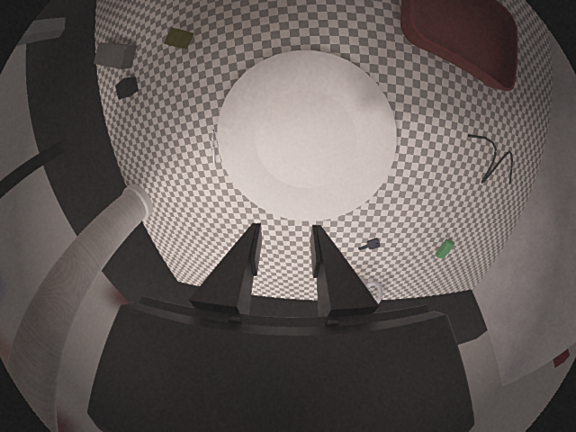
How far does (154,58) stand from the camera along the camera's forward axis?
0.650 feet

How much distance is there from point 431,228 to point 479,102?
0.809 ft

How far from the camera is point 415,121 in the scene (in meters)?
0.22

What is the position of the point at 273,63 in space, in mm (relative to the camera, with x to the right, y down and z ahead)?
(-18, -186, 194)

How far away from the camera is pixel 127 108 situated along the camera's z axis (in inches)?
9.87

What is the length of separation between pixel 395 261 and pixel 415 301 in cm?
206.2

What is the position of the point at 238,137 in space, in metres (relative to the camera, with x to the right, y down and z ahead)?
(-0.071, -0.112, 0.262)

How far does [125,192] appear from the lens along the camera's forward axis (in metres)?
0.34

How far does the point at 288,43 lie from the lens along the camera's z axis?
187 millimetres

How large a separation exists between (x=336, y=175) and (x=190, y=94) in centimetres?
25.6

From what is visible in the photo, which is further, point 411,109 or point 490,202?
point 490,202

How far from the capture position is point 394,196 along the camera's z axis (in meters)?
0.29

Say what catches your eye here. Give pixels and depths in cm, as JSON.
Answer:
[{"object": "key", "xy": [371, 244], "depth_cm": 35.0}, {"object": "plate", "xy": [307, 135], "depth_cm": 25.6}, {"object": "cube", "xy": [178, 38], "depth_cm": 16.4}, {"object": "block", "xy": [126, 87], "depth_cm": 20.3}]

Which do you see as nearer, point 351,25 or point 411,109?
point 351,25

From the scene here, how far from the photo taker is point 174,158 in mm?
306

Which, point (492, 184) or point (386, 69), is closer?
point (386, 69)

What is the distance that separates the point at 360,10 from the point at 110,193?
238.6cm

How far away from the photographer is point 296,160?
11.00 inches
